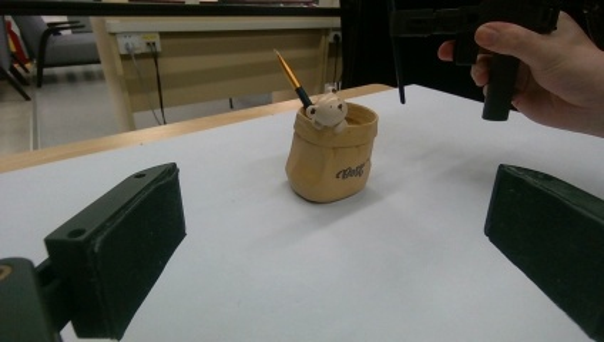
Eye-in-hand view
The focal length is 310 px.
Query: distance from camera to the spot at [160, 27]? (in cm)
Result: 137 centimeters
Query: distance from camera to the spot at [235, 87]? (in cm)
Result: 172 centimeters
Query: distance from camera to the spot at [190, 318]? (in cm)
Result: 19 centimeters
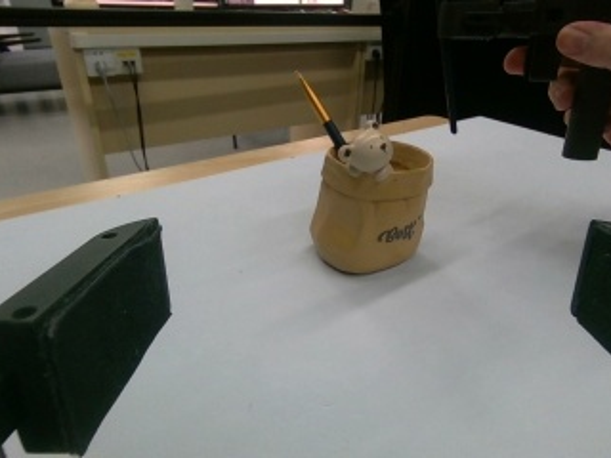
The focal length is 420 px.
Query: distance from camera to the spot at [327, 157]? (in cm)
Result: 28 centimeters
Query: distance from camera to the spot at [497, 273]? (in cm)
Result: 30 centimeters
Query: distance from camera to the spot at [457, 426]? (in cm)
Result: 19 centimeters
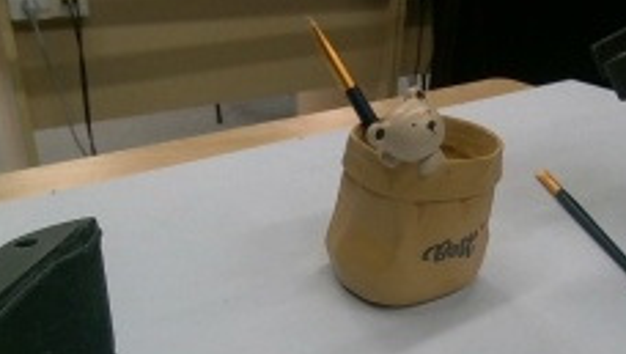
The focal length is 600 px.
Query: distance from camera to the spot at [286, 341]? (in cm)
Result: 27 centimeters
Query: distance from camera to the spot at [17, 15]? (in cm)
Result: 144 centimeters
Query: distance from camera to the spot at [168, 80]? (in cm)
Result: 169 centimeters
